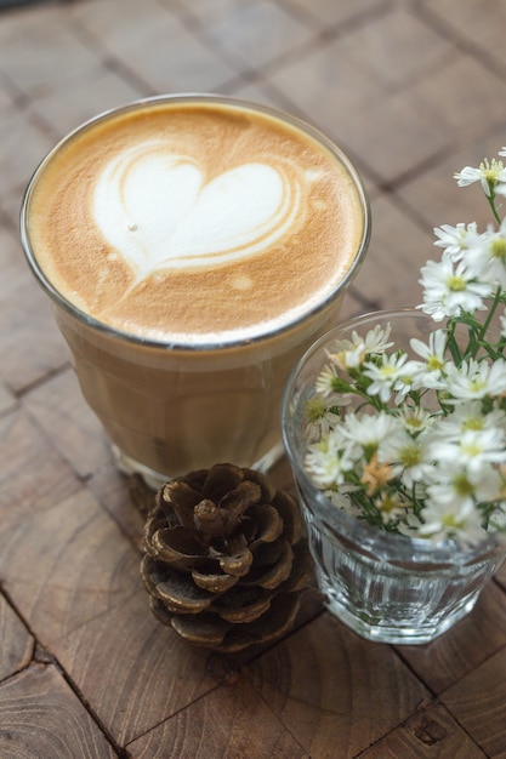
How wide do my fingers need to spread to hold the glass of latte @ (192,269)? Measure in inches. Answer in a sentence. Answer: The span of the glass of latte @ (192,269) from edge to edge is 3.6 inches.
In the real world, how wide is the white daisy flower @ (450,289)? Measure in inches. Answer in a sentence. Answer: The real-world width of the white daisy flower @ (450,289) is close to 0.7 inches.
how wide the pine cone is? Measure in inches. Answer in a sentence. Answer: The breadth of the pine cone is about 1.8 inches.
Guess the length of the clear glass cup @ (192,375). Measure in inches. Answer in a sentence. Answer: At full length, the clear glass cup @ (192,375) measures close to 4.3 inches.
